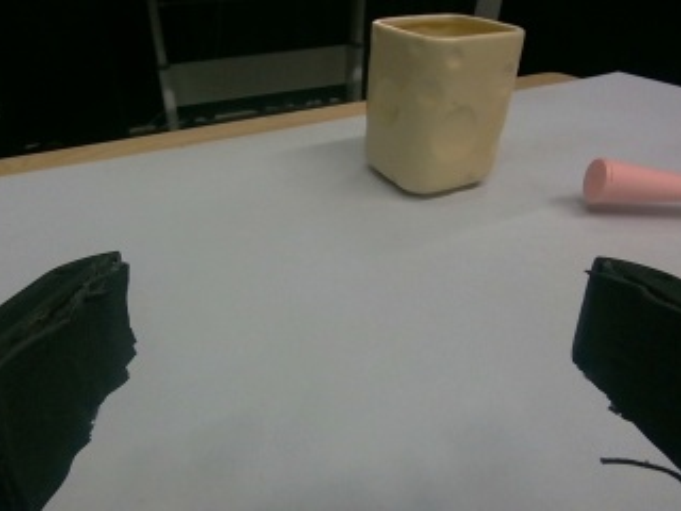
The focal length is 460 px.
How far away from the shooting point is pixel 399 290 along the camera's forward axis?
262 millimetres

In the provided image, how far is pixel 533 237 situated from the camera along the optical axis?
31.1cm

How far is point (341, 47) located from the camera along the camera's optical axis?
183.3 cm

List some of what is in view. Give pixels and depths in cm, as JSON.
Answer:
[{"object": "brush handle", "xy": [667, 186], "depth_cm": 32.2}, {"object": "cup", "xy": [441, 101], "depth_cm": 30.4}]

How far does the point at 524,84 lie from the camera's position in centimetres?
66.2

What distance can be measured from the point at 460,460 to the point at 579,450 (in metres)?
0.048

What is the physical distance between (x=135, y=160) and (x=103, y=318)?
0.359 meters

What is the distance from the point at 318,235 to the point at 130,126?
1.553 meters

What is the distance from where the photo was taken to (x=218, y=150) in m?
0.415

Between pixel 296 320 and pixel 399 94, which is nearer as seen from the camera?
pixel 296 320

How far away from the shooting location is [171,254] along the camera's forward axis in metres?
0.283

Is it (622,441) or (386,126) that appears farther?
(386,126)

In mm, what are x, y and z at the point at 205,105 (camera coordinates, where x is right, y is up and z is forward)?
(-515, 571, 1724)

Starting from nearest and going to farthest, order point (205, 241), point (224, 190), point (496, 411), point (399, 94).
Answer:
point (496, 411) → point (205, 241) → point (399, 94) → point (224, 190)

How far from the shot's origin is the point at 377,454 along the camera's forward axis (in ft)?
0.593

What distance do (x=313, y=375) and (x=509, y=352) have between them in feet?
0.312

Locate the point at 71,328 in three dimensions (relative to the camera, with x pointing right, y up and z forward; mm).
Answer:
(-41, -11, 68)

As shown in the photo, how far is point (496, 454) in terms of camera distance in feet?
0.601
